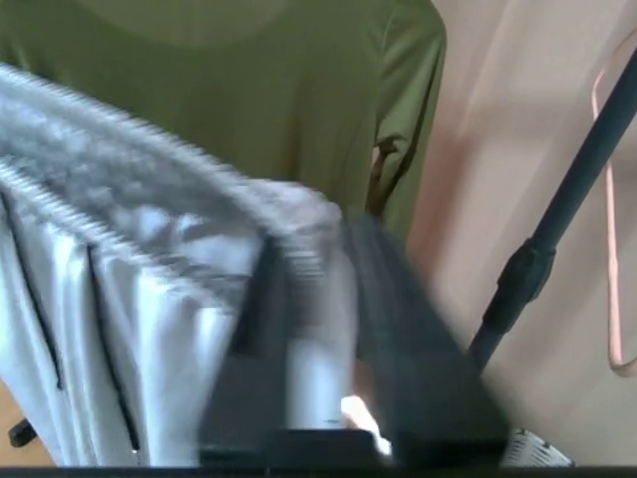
**Question:** Can you tell how far the surface at <502, 240> is from the camera? Report lengths in cm. Tell me briefly.
**Answer:** The depth is 69.1 centimetres.

**Question:** I need to know: is the surface at <579, 52> nearer the camera than the surface at <458, 259> is?
**Answer:** yes

**Question:** Next: the surface at <563, 29> or the surface at <496, 266>, which is closer to the camera? Tell me briefly.
**Answer:** I'd say the surface at <563, 29>.

**Question:** What distance separates the surface at <535, 170> from the camera? Report lengths in cm. Tell me briefly.
**Answer:** Roughly 61.8 centimetres from the viewpoint.

